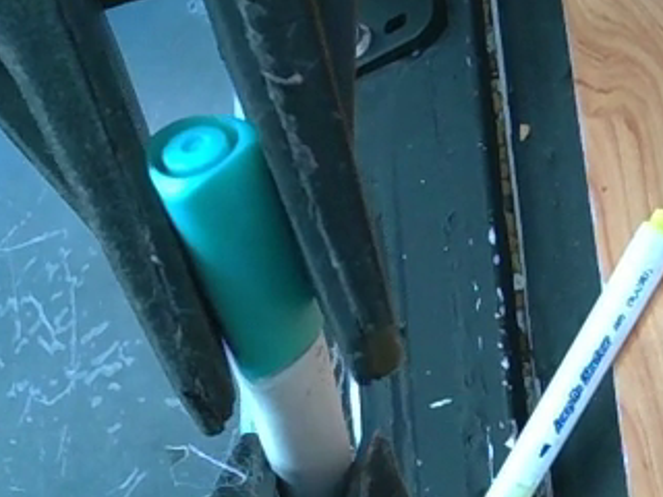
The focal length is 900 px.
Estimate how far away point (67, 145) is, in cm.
8.7
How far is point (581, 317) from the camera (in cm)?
28.3
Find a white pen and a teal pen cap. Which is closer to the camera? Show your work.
White pen: at (647, 253), depth ≈ 25.8 cm
Teal pen cap: at (204, 150), depth ≈ 8.9 cm
Compare the depths: 8.9 < 25.8
Answer: teal pen cap
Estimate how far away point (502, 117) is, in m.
0.32
